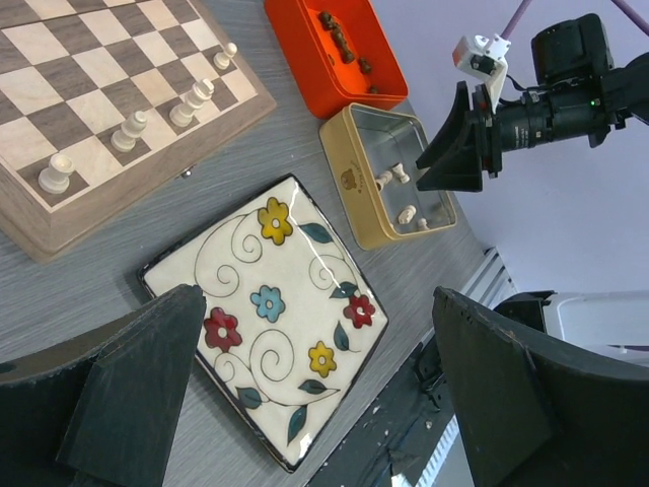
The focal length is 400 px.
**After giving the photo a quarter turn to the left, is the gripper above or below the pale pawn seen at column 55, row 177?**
above

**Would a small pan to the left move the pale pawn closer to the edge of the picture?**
no

